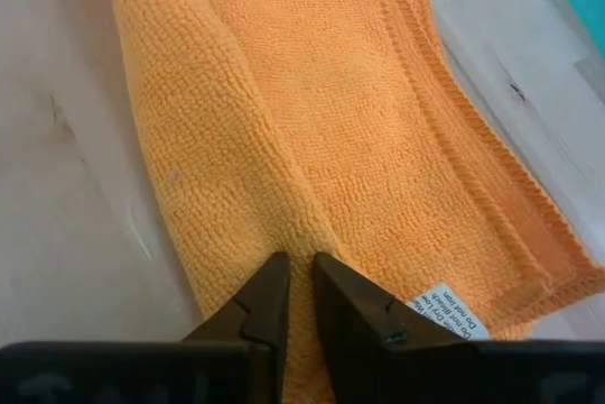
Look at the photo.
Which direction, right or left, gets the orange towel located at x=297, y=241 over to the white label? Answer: Right.
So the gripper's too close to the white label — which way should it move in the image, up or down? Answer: Up.
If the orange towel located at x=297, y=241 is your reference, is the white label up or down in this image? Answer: Down.
